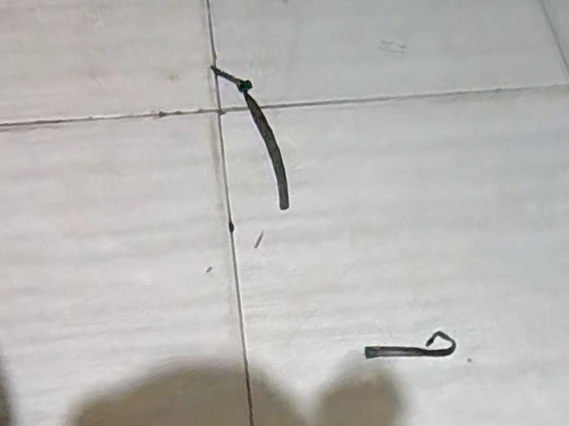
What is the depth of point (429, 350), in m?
0.530
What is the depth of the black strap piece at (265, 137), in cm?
62.2
